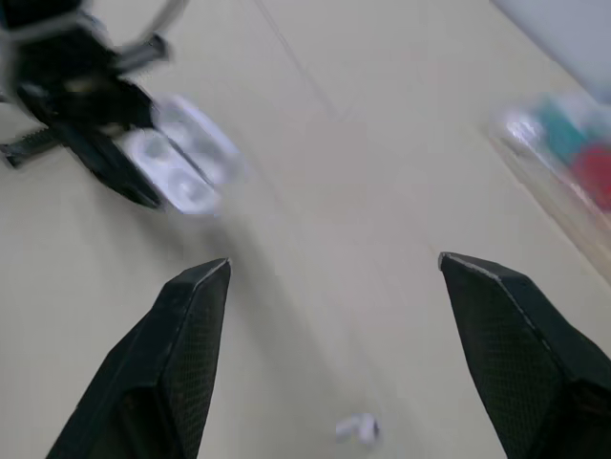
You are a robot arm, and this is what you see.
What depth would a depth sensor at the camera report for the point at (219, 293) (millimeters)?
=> 92
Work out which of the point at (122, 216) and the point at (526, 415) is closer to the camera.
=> point at (526, 415)
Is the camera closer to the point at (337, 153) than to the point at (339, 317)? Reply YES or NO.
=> NO.
